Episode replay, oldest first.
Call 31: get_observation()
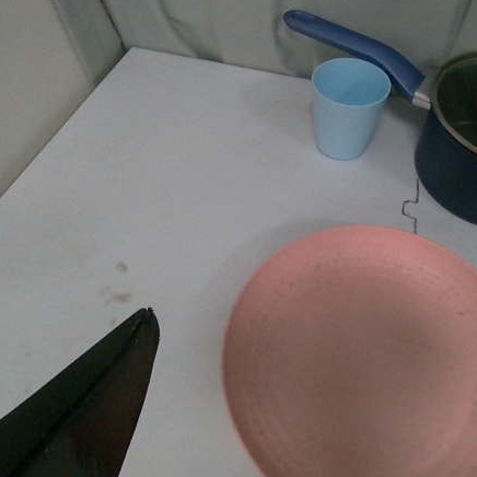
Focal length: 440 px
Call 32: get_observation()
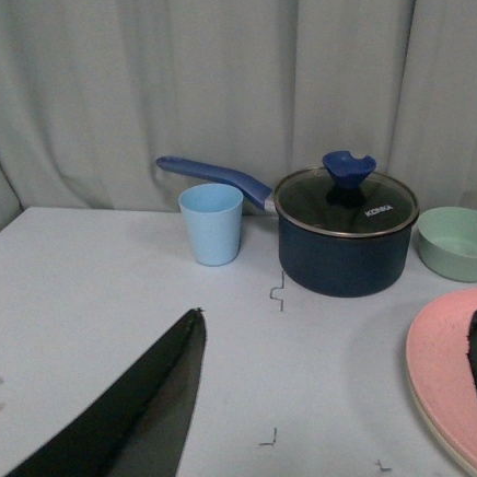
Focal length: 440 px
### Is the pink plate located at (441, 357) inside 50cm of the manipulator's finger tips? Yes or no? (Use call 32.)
Yes

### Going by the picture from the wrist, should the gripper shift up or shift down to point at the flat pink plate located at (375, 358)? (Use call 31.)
Move the hand down.

